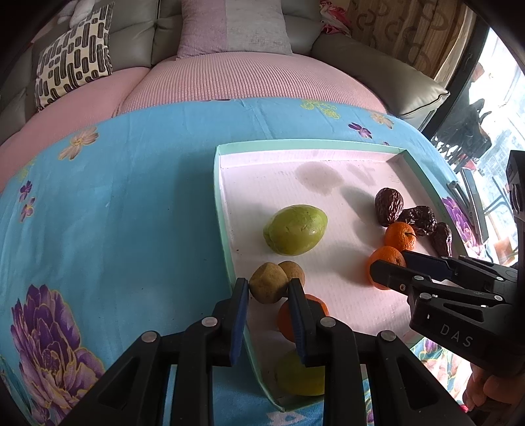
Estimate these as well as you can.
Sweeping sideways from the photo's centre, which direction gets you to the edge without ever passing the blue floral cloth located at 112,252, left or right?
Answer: right
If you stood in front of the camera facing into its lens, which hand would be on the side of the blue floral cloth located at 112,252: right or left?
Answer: right
